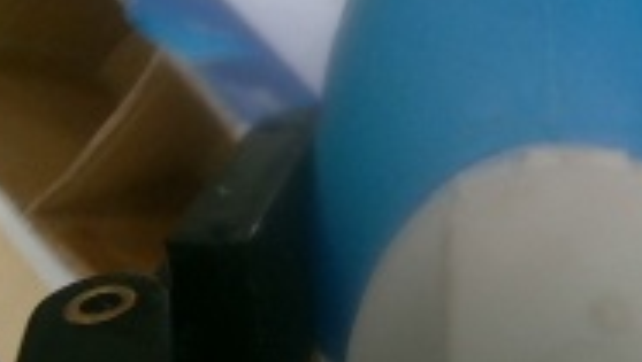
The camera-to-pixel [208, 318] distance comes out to 7.7 cm.
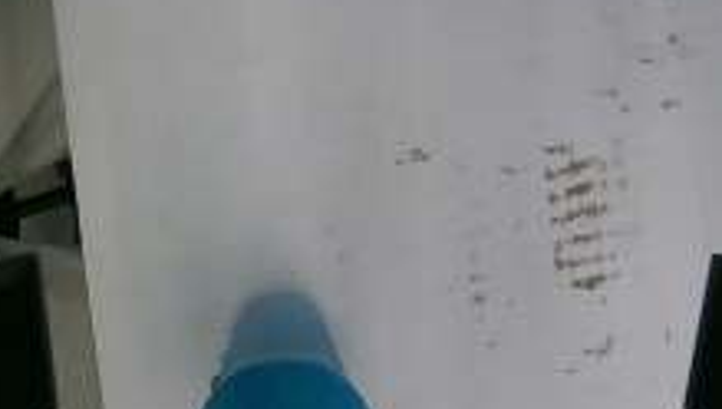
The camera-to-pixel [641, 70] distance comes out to 36.4 cm.
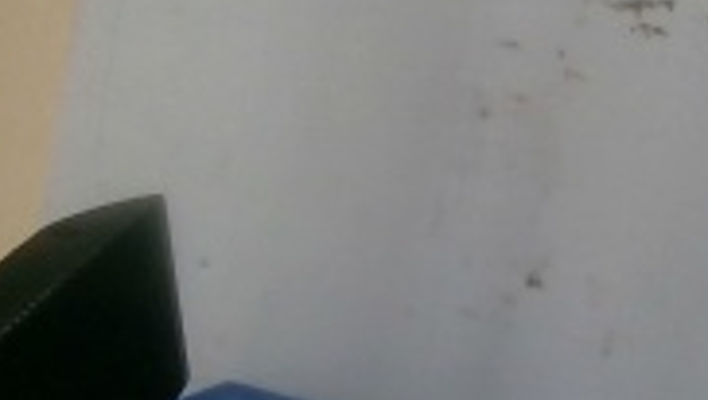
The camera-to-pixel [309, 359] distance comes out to 39.5 cm.
